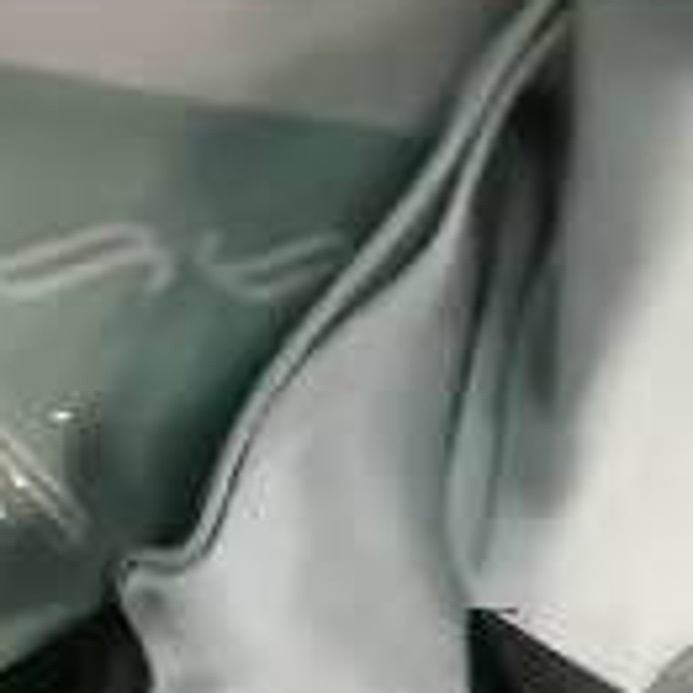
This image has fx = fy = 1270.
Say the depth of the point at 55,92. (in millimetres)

113 mm

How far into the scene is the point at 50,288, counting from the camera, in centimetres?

12.3 cm

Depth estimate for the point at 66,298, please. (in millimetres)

125 mm

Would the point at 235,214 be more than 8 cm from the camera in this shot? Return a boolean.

True

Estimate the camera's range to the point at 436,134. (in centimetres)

15.0 cm

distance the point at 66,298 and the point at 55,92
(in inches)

0.9 in

